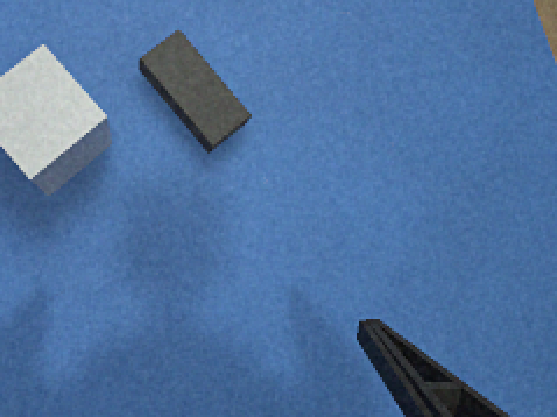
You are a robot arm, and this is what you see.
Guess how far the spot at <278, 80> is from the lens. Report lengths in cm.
22 cm
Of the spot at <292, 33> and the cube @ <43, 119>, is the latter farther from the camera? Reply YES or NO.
NO
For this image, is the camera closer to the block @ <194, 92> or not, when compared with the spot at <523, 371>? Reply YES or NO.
YES
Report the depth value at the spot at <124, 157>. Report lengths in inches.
7 in
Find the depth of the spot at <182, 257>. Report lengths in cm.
19 cm
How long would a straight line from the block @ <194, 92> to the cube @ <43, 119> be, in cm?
7 cm
